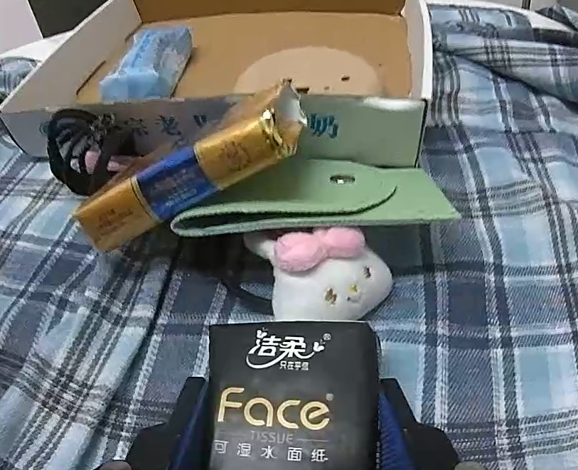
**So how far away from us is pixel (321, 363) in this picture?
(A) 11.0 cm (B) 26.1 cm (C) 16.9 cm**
A

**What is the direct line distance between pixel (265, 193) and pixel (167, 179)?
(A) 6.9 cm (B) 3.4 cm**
B

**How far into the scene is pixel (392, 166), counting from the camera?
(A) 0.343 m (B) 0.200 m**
B

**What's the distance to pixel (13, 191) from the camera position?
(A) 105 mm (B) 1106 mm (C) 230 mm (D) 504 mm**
C

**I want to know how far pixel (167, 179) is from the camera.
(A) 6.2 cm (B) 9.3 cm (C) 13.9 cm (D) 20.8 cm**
C

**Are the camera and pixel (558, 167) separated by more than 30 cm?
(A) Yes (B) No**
B

